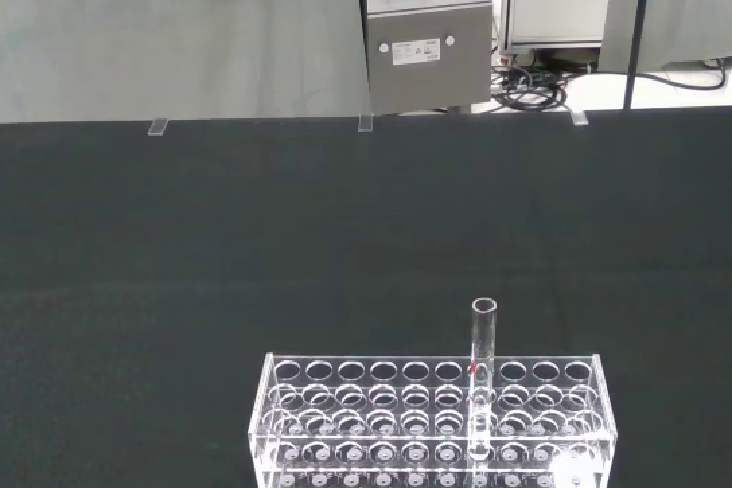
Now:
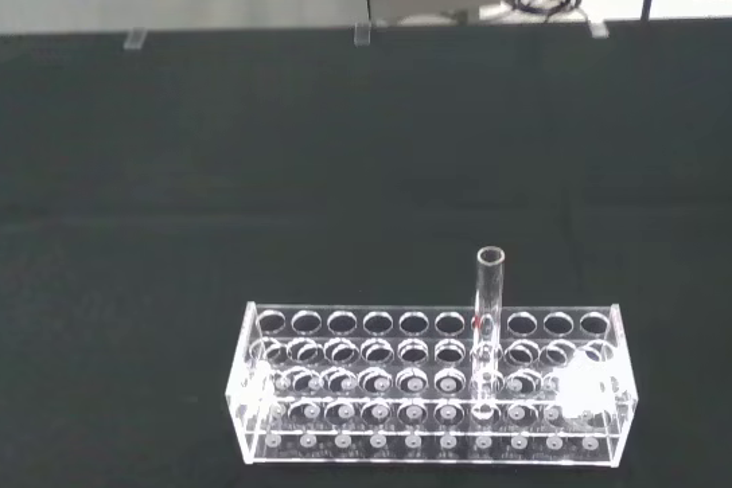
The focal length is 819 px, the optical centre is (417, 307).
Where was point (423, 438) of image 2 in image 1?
[424, 478]
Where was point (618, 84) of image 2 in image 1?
[598, 166]
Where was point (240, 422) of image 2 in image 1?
[258, 462]
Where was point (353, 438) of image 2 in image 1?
[360, 478]
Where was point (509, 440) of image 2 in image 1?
[503, 478]
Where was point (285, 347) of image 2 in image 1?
[300, 392]
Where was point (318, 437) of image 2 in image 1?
[328, 477]
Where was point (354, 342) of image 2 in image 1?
[362, 387]
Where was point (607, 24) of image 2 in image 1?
[587, 114]
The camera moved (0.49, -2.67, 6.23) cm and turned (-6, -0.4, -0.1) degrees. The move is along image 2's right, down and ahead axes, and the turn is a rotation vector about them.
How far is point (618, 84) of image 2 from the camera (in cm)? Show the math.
In image 1: (598, 166)
Lens distortion: small
With the camera's turn undone = (598, 166) rotated by (6, 0.4, 0.1) degrees = (609, 76)
Parallax in x = 609 - 618 = -9 px, too small to triangulate
Depth by eye ~ 86.5 cm
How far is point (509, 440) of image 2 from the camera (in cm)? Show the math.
In image 1: (503, 478)
Lens distortion: small
With the camera's turn undone = (503, 478) rotated by (6, 0.4, 0.1) degrees = (507, 390)
Parallax in y = 390 - 440 = -50 px
Pixels from centre = 390 - 307 = 83 px
Depth = (focal length * move down - pixels from centre * move ahead) / parallax = (819 * (-2.67) - 83 * 6.23) / (-50) = (-2186.73 - 517.09) / (-50) = -2703.82 / (-50) = 54.1 cm
